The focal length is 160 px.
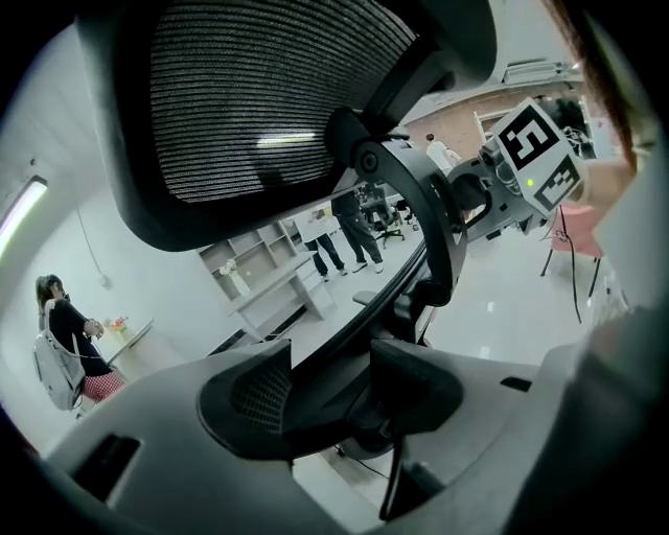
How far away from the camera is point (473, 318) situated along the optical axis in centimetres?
97.2

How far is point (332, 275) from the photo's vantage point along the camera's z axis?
263.3 centimetres

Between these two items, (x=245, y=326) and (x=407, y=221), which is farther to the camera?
(x=407, y=221)

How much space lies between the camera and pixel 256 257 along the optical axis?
5.321ft

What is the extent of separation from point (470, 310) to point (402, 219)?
2.889 m

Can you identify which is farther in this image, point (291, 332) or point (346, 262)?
point (346, 262)

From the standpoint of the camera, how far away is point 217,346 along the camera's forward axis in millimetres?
1332

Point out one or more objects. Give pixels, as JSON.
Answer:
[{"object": "chair", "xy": [261, 103]}]

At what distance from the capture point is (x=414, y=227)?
9.774 ft

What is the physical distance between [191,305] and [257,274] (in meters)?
0.740

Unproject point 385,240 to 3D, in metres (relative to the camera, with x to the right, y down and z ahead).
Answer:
(0.965, -0.477, 2.933)

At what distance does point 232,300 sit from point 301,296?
75.0 centimetres

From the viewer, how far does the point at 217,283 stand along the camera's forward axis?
4.248ft

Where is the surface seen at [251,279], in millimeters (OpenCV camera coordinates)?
(-909, 152, 1600)

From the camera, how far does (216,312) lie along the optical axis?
131.5cm

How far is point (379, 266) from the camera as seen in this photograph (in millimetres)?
2147

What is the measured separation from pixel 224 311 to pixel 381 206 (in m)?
2.622

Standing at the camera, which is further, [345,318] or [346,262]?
[346,262]
